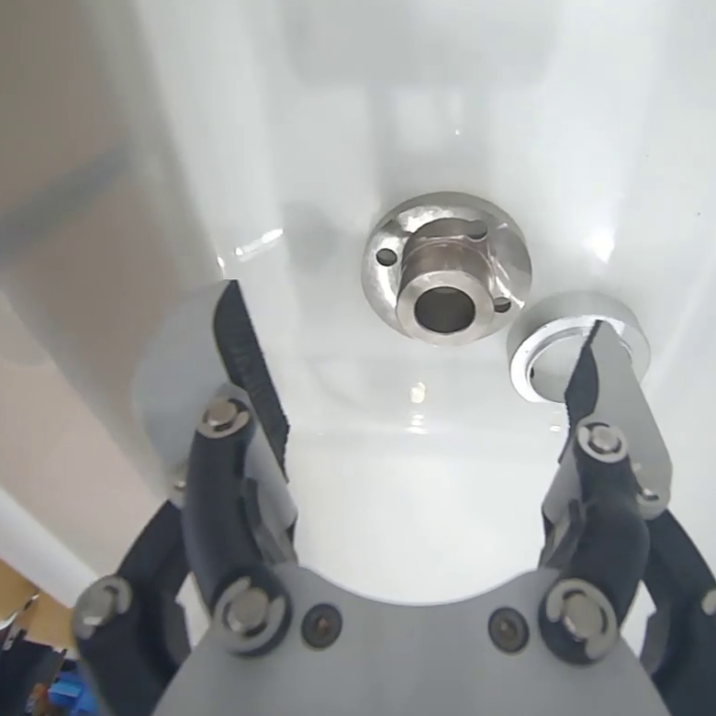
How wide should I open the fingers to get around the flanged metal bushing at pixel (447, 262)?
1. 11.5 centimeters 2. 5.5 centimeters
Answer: 2.
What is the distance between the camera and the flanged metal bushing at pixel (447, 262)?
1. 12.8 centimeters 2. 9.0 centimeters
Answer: 1.
